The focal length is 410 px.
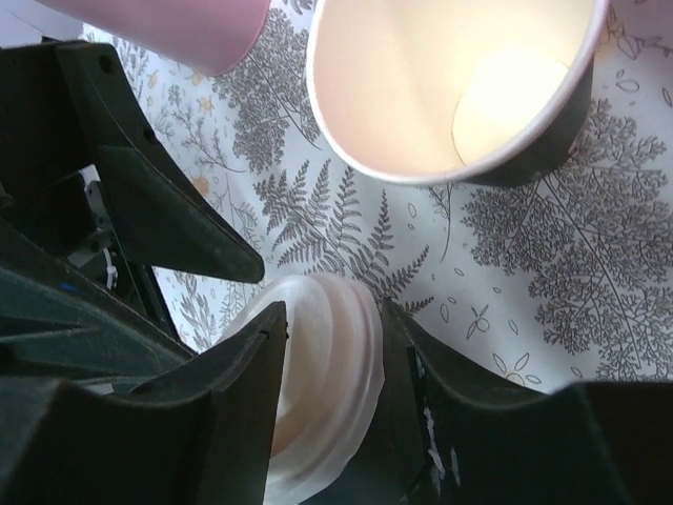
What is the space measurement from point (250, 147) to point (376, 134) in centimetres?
18.3

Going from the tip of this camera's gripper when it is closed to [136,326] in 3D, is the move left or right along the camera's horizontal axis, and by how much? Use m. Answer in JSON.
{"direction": "left", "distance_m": 0.064}

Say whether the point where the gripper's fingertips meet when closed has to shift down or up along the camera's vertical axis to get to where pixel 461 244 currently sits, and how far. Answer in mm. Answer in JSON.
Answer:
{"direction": "up", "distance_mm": 26}

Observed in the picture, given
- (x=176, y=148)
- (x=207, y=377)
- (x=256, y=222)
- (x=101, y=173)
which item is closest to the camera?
(x=207, y=377)

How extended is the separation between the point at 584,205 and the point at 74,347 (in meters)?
0.215

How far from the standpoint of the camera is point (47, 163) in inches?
6.50

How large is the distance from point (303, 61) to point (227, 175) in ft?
0.339

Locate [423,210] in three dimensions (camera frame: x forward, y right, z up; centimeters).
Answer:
(23.0, 4.8, 2.6)

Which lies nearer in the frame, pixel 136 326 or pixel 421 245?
pixel 136 326

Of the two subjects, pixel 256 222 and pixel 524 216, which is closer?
pixel 524 216

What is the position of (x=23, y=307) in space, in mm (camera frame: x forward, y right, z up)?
(135, -103, -17)

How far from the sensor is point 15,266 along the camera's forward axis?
0.121 metres

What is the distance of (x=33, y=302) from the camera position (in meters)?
0.132

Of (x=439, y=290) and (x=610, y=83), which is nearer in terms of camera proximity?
(x=610, y=83)

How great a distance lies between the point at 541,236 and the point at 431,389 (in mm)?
151

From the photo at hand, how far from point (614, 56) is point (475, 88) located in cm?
5.8

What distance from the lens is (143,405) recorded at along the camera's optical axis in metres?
0.042

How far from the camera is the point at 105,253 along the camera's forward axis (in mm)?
400

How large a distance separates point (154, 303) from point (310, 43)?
0.326 metres

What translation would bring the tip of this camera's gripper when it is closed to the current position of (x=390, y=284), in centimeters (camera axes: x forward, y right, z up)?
(9.3, 3.3, 0.3)

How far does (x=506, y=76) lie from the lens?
199mm

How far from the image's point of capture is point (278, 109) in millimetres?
293

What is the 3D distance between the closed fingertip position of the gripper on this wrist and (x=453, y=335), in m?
0.098

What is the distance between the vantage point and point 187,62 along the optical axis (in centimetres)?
31.3

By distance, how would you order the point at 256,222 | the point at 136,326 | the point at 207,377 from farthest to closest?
the point at 256,222 → the point at 136,326 → the point at 207,377

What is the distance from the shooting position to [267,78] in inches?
11.77

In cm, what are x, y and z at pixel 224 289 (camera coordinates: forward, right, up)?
(32.8, -8.9, -2.6)
